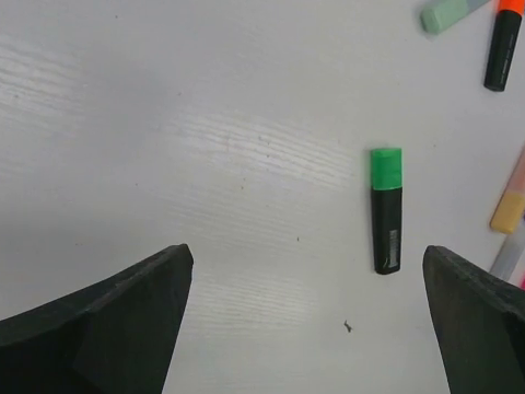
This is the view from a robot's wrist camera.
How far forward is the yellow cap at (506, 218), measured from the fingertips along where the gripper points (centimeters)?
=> 18.4
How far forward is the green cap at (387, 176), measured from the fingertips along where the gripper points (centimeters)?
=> 15.2
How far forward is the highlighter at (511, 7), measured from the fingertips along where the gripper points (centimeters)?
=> 32.0
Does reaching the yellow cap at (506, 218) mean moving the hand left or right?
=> right
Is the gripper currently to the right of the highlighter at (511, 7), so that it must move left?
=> no
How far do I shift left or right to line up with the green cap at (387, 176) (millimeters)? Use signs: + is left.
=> -57
